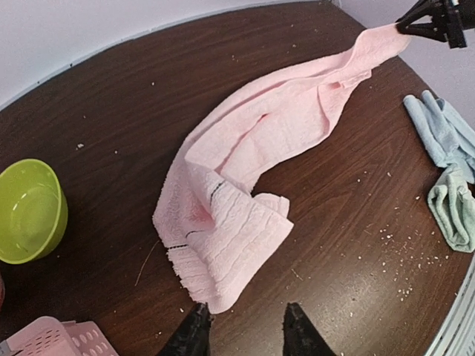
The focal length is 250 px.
To move the lime green bowl at x=30, y=211 to the centre of the picture, should it be slid left or right?
right

If a pan meant to centre the lime green bowl at x=30, y=211 went the right way but far too far, which edge of the view would the lime green bowl at x=30, y=211 drift toward, left or right?
right

